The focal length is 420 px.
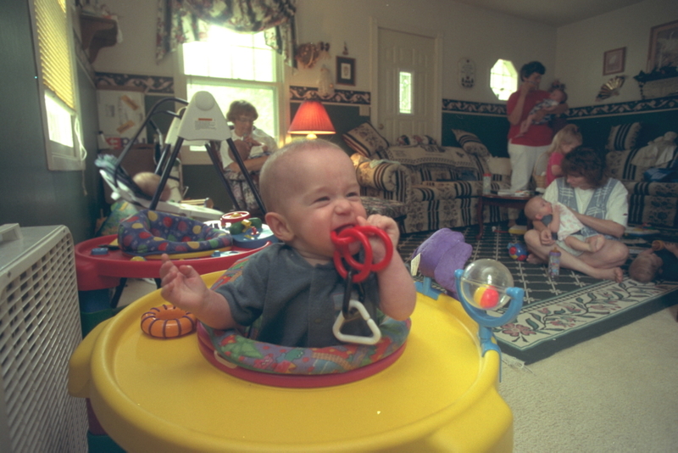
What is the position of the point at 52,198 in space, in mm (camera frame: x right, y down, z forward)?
(-1079, -104, 1574)

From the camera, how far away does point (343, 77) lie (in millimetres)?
4953

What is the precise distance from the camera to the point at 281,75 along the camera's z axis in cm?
460

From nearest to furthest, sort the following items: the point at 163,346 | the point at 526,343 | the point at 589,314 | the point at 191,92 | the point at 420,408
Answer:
the point at 420,408 < the point at 163,346 < the point at 526,343 < the point at 589,314 < the point at 191,92

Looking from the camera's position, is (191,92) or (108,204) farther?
(191,92)

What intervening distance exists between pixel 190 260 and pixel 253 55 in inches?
146

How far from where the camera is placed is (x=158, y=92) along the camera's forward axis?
4023 mm

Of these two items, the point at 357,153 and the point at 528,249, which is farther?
the point at 357,153

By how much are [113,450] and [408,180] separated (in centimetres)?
346

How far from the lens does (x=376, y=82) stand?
5.22m

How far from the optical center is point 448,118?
586cm

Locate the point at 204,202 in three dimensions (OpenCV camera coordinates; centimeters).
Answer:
(-104, -19, 324)

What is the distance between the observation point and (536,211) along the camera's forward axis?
298cm

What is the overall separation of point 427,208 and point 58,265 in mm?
3839

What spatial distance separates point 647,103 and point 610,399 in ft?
19.5

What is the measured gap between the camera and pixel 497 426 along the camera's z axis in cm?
56

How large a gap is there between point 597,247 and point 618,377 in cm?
139

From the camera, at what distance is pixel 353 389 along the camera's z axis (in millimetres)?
682

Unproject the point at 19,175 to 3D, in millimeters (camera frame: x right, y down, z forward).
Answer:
(-889, -143, 1167)

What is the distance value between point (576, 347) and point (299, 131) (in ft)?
10.4

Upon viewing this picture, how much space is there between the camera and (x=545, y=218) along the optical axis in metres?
3.00

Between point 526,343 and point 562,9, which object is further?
point 562,9

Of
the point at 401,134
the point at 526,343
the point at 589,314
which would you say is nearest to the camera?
the point at 526,343
